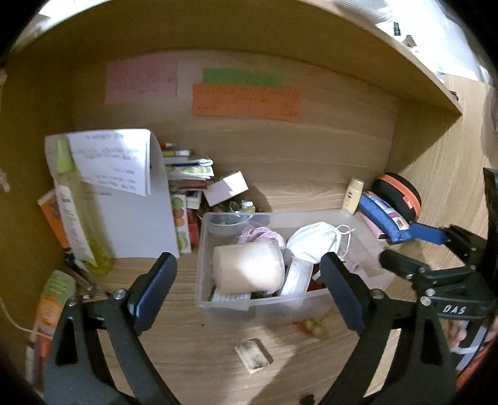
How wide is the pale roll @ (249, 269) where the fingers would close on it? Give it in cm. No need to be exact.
About 7 centimetres, judging by the image.
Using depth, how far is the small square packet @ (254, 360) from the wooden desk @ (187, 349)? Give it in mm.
About 76 millimetres, straight-line.
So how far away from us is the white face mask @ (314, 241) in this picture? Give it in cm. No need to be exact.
The white face mask @ (314, 241) sits about 24 centimetres away.
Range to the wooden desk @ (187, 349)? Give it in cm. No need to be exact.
The camera is 16 centimetres from the wooden desk @ (187, 349).
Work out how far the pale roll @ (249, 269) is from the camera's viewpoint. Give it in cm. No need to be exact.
That's 18 centimetres.
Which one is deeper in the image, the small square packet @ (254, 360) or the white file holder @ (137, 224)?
My answer is the white file holder.
